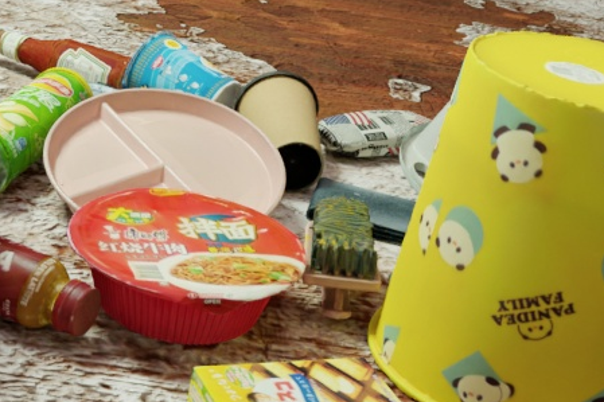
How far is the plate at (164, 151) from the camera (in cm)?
116.8
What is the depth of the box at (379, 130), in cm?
139.9
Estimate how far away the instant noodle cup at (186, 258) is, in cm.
99.7
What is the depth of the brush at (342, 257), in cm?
106.1
